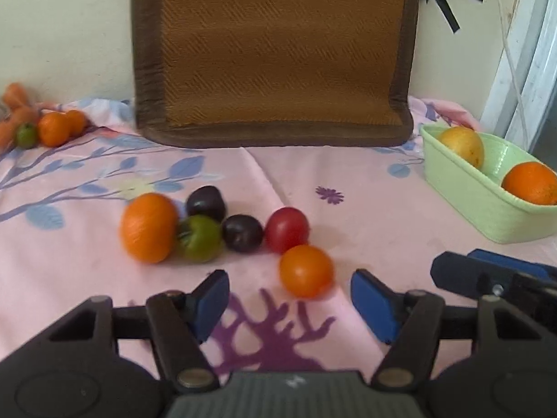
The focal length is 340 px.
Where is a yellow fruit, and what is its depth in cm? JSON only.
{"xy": [459, 138], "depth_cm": 31.8}
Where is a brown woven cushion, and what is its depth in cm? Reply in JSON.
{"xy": [275, 2], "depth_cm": 36.2}
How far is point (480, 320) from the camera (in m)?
0.077
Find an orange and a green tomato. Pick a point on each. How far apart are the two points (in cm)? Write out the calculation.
Orange: at (149, 221), depth ≈ 17.2 cm
Green tomato: at (200, 235), depth ≈ 18.7 cm
Gap in the image plane ≈ 2.6 cm
Depth gap = 18.7 − 17.2 = 1.5 cm
Total distance = √(gap in the image plane² + depth gap²) = √(2.6² + 1.5²) = 3.0 cm
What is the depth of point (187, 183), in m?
0.271
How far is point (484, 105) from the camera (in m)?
0.612
